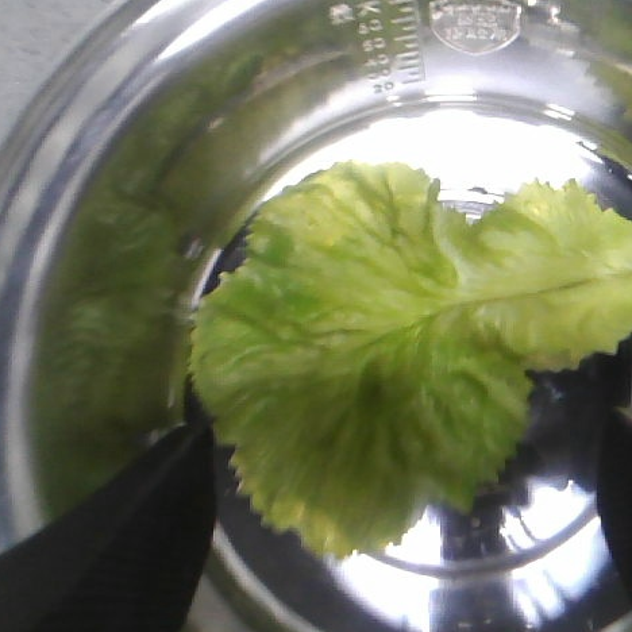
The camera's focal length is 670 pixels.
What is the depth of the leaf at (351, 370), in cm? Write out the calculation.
Actual span ≈ 14.3 cm
Opposite edges: (240, 477), (544, 185)
Apparent span = √((544 - 240)² + (477 - 185)²) = 422 px
Depth = focal length · actual span / apparent span = 670 · 14.3 / 422 = 22.7 cm
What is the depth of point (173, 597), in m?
0.10
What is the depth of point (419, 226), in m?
0.24
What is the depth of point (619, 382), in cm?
21.7
